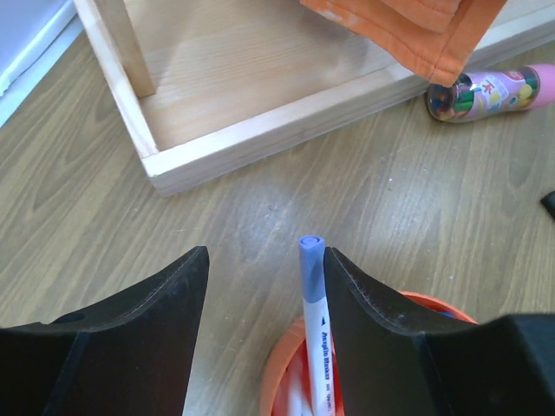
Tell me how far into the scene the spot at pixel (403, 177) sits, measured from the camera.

Its depth is about 32.2 centimetres.

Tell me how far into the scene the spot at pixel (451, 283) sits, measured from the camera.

Its depth is about 30.1 centimetres.

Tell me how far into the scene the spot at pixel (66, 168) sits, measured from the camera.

Its depth is about 28.5 centimetres.

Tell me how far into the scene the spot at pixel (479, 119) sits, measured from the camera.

Its depth is about 33.3 centimetres.

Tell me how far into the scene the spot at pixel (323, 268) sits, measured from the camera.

Its depth is about 14.8 centimetres.

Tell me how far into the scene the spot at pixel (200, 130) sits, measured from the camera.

Its depth is about 30.5 centimetres.

